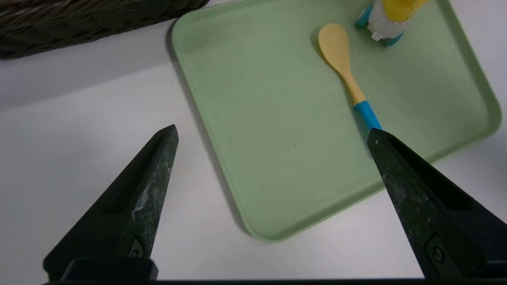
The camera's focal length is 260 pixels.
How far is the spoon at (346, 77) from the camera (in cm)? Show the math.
Physical size ≈ 11.6 cm
Edge pixels: (327, 24), (360, 112)
Size in the image = √((360 - 327)² + (112 - 24)²) = 94 px
Distance = focal length · physical size / size in the image = 260 · 11.6 / 94 = 32.1 cm
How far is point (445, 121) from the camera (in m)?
0.34
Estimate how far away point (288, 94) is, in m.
0.30
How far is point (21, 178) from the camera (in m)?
0.24
